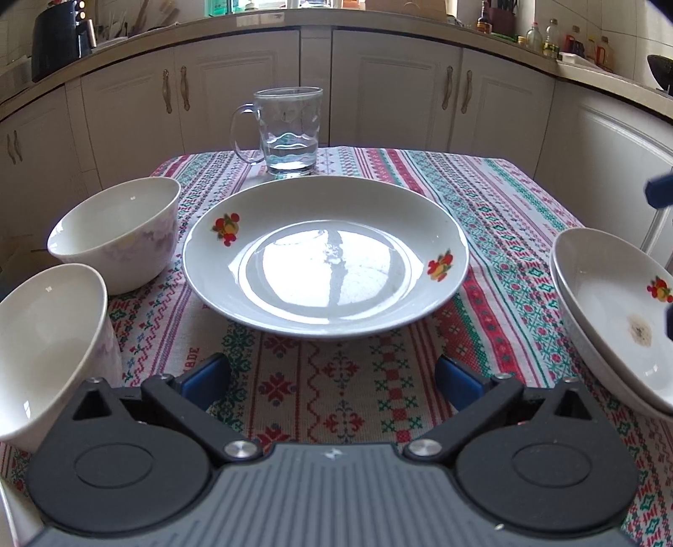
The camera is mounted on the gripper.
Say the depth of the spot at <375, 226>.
About 25.1 cm from the camera.
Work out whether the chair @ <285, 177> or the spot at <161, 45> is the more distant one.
I don't see a chair.
